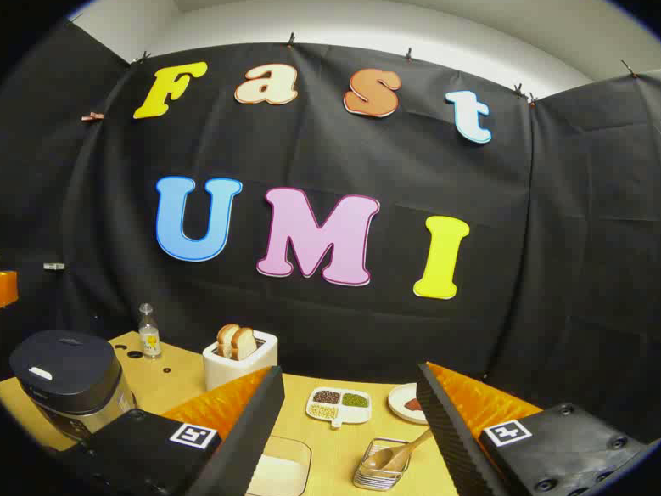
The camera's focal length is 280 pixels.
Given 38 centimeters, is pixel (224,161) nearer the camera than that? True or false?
false

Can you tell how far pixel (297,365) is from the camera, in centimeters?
84.6 centimeters

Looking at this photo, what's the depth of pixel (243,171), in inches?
32.3 inches

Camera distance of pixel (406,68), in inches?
34.6 inches

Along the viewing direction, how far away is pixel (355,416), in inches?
20.7 inches

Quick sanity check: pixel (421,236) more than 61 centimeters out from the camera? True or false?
true

